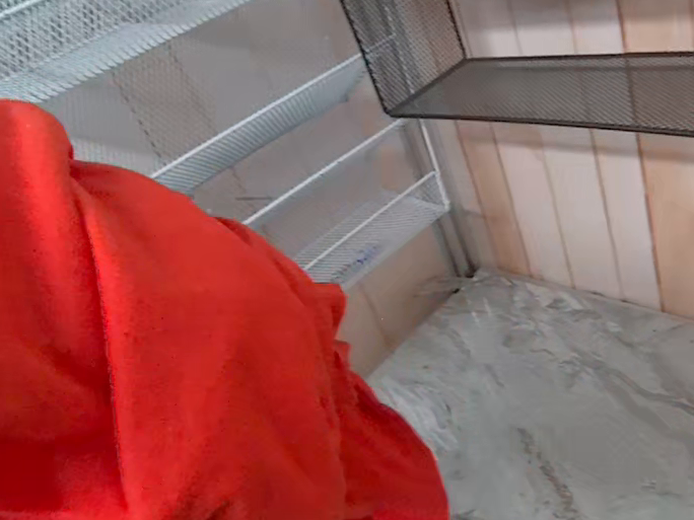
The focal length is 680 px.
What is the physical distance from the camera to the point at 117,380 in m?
0.186

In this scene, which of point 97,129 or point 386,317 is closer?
point 97,129

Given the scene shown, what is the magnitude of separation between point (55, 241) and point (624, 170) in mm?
554

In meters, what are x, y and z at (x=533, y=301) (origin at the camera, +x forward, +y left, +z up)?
(0.746, -0.212, -0.044)

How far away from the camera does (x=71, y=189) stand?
0.202 metres

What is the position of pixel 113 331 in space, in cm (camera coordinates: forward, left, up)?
(18.8, 5.6, -1.8)

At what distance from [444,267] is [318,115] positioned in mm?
272

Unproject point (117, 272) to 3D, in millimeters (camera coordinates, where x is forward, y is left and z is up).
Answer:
(191, 56, -4)

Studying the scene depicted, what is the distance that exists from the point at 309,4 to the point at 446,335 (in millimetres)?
351

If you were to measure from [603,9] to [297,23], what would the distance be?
29.6 centimetres

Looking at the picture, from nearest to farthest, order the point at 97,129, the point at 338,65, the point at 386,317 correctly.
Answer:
1. the point at 97,129
2. the point at 338,65
3. the point at 386,317

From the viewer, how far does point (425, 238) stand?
86.3 cm

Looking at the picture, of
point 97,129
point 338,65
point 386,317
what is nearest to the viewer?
point 97,129

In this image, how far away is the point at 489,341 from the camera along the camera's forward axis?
726 millimetres

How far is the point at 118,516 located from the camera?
18.6 centimetres

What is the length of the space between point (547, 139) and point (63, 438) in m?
0.594

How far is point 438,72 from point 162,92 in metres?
0.243

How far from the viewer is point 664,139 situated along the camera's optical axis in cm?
57.1

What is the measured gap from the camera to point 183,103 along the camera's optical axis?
66.4 centimetres

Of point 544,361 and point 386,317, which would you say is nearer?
point 544,361

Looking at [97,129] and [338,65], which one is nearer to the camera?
[97,129]

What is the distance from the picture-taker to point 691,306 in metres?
0.631

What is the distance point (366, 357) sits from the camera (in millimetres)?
848
